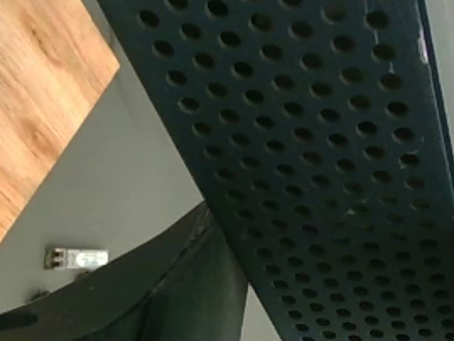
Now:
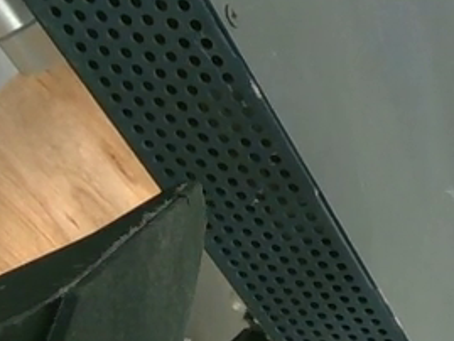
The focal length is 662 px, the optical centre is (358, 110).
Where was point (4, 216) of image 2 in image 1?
out of view
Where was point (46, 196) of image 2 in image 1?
out of view
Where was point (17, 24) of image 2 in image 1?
out of view
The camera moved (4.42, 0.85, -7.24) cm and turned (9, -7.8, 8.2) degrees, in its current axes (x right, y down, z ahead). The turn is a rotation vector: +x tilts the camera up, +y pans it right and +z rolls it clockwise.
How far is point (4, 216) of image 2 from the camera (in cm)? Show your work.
In image 1: out of view, so can't triangulate
Depth ≈ 43.0 cm
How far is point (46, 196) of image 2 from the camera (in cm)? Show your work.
In image 1: out of view, so can't triangulate
Depth ≈ 46.5 cm
